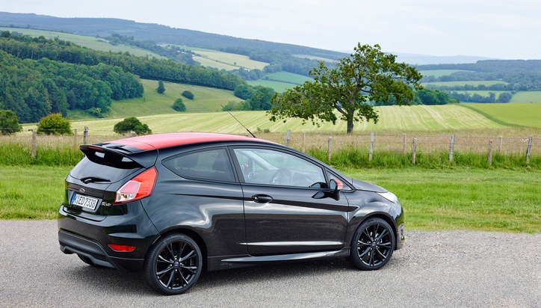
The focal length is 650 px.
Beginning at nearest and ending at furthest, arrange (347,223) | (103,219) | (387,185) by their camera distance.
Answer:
(103,219) → (347,223) → (387,185)

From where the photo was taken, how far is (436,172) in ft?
76.2

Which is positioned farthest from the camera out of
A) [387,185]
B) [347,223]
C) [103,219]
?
[387,185]

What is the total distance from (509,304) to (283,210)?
7.92 feet

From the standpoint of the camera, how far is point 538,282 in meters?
7.21

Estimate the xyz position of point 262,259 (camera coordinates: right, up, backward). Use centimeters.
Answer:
(-8, -110, -685)

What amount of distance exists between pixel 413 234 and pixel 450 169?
14.8 metres

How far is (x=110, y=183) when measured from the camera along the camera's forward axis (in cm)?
617

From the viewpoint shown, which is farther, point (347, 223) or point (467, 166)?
point (467, 166)

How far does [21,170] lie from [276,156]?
626 inches

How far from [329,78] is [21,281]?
5157 centimetres

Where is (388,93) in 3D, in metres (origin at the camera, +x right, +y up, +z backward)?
(10.10, 5.16, -56.00)

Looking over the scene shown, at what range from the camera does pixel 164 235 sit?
6.18 meters

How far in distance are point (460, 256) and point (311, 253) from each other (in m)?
2.32

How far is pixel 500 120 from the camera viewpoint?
262ft

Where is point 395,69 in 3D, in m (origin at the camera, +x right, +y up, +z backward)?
(10.70, 7.25, -55.75)

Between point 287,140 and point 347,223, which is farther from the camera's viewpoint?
point 287,140

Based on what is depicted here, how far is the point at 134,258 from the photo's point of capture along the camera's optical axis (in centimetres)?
605

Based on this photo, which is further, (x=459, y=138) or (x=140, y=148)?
(x=459, y=138)

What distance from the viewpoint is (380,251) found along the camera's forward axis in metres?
7.72

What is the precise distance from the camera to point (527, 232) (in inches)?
413

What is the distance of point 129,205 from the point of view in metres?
6.02

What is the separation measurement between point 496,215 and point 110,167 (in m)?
9.02
